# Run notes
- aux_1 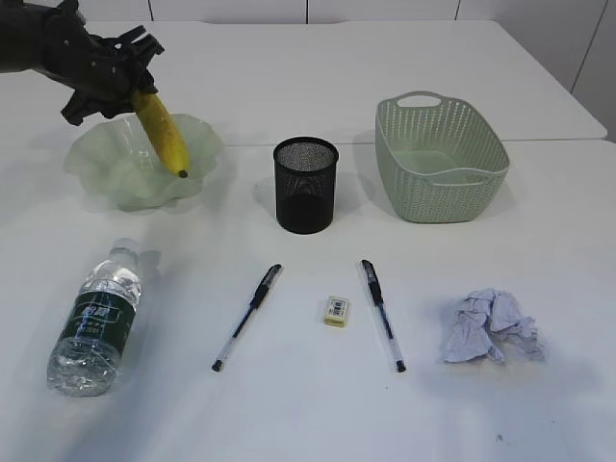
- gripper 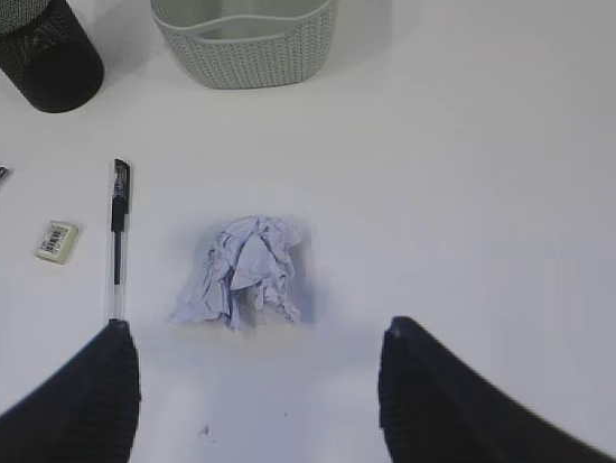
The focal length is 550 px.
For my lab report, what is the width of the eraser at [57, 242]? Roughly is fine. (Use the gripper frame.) 0.03 m.
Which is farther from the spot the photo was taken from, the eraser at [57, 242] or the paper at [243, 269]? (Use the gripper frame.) The eraser.
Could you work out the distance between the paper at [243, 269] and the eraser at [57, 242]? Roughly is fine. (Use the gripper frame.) 0.17 m.
